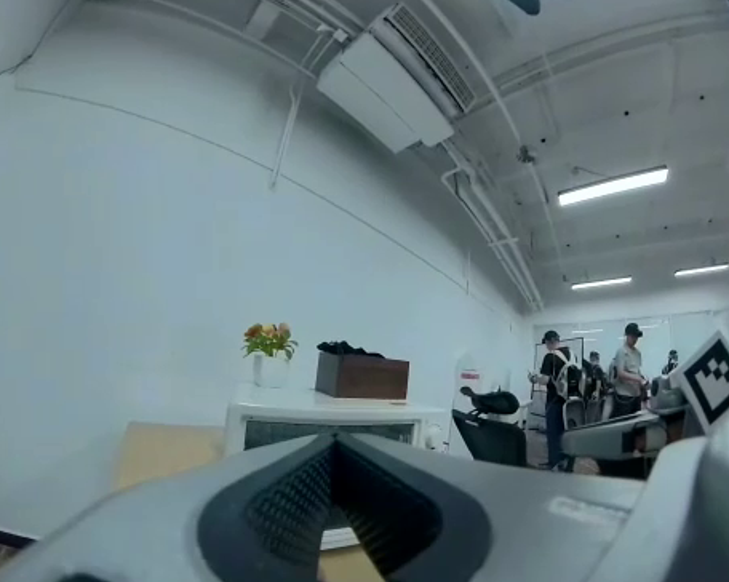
What's the camera-distance offset of point (459,307) beyond point (210,379)? 191.3 cm
Looking at this photo, what's the depth of the oven at (274,426)? 31.7 cm
depth from camera for point (189,354) 83.4 cm
Which one's further back, point (400,475) or point (138,247)? Point (138,247)
Depth of point (130,418) from the viewer? 59.5 cm
Looking at this photo, what's the depth of point (216,336)? 93.6 cm
